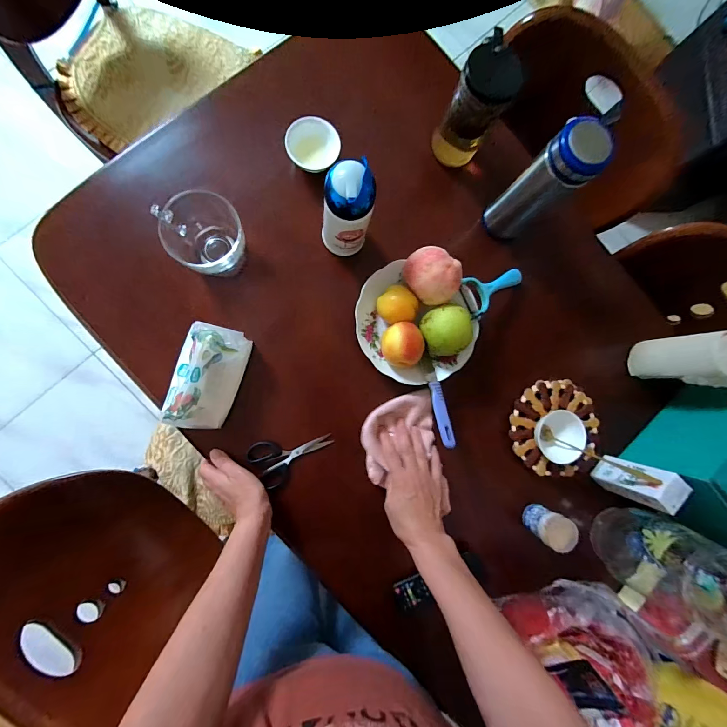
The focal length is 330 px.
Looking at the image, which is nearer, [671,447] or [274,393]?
[274,393]

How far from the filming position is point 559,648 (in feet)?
1.53

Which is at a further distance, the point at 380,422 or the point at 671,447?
the point at 671,447

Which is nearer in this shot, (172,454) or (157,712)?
(157,712)

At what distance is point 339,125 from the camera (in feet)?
1.95

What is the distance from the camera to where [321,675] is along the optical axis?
400 millimetres

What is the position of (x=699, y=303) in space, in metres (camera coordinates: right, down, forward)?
(0.702, -0.125, 0.688)

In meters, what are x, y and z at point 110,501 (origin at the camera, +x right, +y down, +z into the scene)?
(-0.482, 0.262, 0.627)

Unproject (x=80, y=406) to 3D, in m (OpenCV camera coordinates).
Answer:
(-1.053, 0.159, 1.226)

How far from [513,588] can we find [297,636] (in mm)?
376

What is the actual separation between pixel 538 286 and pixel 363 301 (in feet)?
1.09

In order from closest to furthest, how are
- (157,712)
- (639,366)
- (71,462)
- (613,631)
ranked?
(157,712) → (613,631) → (639,366) → (71,462)

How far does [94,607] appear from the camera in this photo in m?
0.51

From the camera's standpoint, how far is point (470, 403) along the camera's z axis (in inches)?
23.91

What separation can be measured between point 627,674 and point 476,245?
0.72 meters

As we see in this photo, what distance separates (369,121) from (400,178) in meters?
0.11

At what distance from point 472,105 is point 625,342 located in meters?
0.51

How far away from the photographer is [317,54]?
54.3 centimetres

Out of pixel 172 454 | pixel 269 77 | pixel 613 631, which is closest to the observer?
pixel 613 631

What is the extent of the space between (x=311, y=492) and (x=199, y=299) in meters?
0.35

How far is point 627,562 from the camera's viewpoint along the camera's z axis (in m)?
0.54

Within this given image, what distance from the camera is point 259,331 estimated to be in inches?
20.76

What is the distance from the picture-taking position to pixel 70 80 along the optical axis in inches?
32.73
